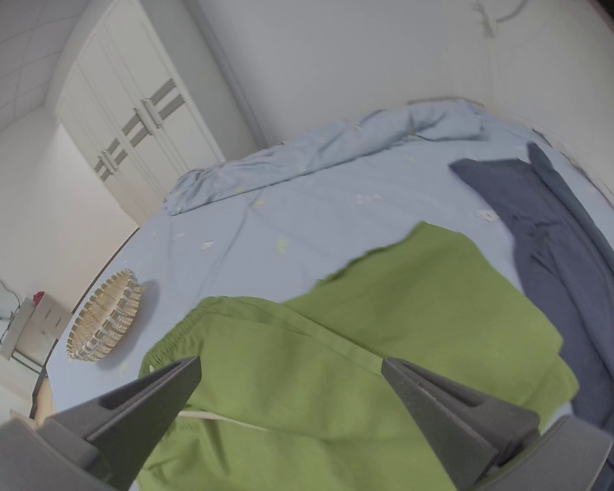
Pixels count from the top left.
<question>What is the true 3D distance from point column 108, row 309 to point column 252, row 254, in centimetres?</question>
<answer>50.3</answer>
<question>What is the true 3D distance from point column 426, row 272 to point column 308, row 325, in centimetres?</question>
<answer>15.7</answer>
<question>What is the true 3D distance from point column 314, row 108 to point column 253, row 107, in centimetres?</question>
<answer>47.2</answer>
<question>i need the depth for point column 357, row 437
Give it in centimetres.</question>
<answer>12.4</answer>
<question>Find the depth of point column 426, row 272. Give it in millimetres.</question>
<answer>226</answer>
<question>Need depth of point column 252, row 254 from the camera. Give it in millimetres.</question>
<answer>380</answer>
